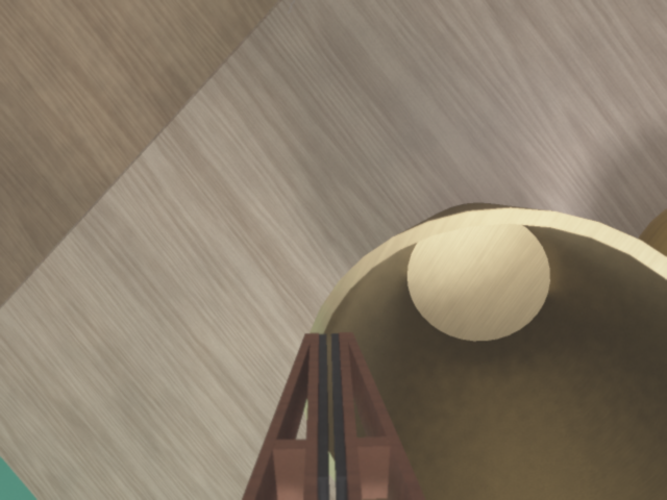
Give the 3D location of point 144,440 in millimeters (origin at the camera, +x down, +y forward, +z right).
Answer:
(112, 258, -111)

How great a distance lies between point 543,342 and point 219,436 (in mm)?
176

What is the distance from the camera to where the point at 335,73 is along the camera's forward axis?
0.588 ft

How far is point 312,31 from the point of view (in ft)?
0.582

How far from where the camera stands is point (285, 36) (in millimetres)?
181

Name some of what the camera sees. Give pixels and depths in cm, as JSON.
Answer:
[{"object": "cup", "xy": [514, 354], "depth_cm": 17.1}]

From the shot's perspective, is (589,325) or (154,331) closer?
(589,325)

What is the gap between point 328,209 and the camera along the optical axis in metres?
0.194

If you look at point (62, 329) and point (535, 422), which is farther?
point (62, 329)

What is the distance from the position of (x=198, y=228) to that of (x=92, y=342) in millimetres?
102

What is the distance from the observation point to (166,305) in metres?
0.230

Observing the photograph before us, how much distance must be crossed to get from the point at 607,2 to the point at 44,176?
1.256 metres

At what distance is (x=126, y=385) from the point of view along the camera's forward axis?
0.251 metres

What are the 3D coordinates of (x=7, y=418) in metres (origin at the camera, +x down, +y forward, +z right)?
(0.109, 0.284, -0.211)

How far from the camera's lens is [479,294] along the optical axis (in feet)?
0.599

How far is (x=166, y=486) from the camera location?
263mm

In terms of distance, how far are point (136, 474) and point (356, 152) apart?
0.235 metres

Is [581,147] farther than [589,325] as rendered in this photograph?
Yes
